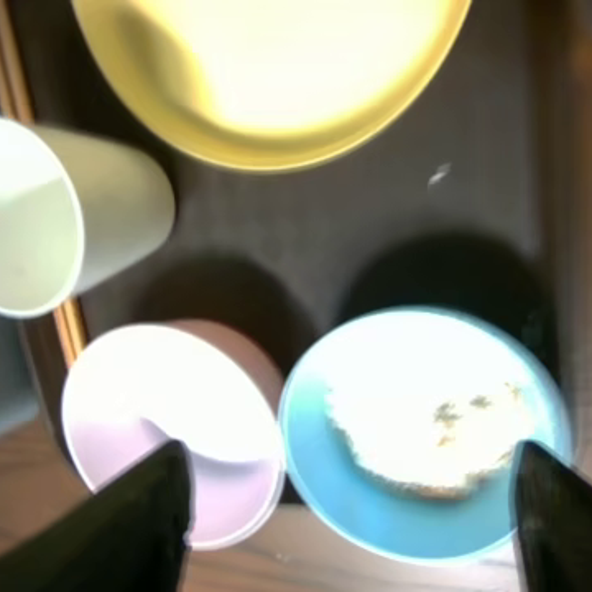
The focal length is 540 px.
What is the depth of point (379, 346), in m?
0.262
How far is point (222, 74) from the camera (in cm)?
25.5
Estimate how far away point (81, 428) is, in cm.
27.8
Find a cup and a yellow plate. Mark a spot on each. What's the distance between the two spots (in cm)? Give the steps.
Cup: pixel (48, 199), depth ~ 25.7 cm
Yellow plate: pixel (263, 81), depth ~ 25.1 cm
Offset across the image ~ 11.9 cm
Depth offset = 25.7 - 25.1 = 0.6 cm
Straight-line distance = sqrt(offset across the image**2 + depth offset**2) = sqrt(11.9**2 + 0.6**2) = 11.9 cm
